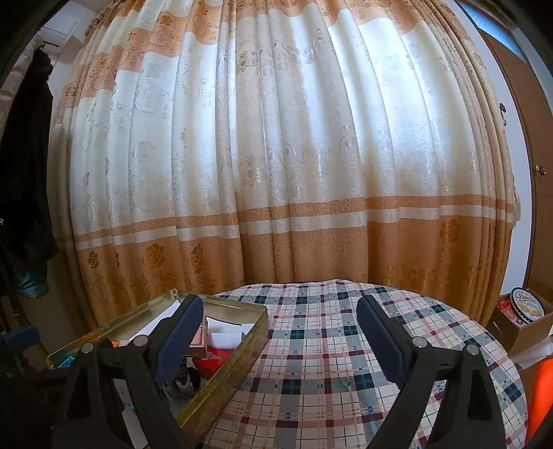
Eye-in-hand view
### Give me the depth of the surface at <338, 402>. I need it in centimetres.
16.3

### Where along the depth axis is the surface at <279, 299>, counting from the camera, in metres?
0.412

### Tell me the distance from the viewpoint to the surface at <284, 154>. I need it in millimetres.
474

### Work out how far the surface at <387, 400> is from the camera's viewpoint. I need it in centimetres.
14.8

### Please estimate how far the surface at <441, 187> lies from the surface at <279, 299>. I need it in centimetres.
58.4

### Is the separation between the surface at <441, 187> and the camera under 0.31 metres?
nope

